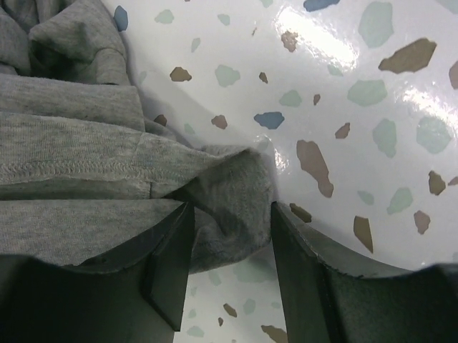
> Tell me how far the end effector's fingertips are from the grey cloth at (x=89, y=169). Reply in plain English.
Distance is 0.071 meters.
